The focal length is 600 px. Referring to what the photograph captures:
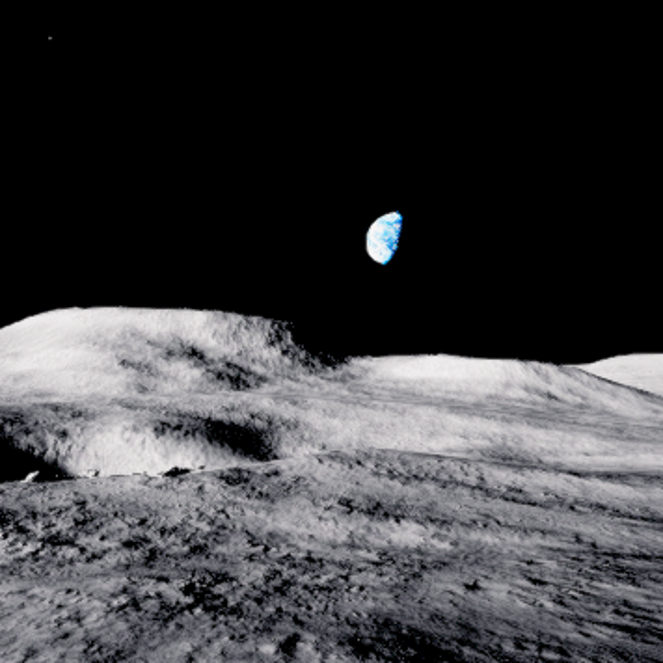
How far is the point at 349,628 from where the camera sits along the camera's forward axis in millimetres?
13317

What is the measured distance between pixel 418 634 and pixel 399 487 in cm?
4109

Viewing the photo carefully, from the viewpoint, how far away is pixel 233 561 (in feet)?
84.5

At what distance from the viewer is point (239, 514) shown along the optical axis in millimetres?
39038

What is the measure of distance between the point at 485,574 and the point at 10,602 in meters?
15.7

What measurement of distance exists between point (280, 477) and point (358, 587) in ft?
124

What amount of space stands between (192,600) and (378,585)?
610cm

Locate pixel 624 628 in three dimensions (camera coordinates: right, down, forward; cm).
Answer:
(732, 752, 1335)

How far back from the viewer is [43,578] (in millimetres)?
21510

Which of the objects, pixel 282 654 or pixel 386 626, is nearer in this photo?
pixel 282 654

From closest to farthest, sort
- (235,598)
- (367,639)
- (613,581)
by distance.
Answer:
(367,639) < (235,598) < (613,581)

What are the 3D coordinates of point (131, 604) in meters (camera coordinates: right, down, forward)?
(-5.63, 7.94, 16.43)

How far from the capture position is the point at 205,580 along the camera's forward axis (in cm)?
2071

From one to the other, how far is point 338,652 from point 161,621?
533 cm

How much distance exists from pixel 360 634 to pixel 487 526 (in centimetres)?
2605

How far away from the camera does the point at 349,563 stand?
24.8 meters

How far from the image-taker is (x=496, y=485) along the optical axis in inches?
2183

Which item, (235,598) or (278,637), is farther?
(235,598)

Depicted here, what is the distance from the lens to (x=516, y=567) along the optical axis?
23.5m

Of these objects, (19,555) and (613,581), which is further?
(19,555)

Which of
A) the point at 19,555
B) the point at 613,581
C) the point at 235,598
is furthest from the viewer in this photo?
the point at 19,555

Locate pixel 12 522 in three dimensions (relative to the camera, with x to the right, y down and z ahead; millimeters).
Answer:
(-18258, 11517, 34692)

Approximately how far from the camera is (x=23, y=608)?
16.2 m
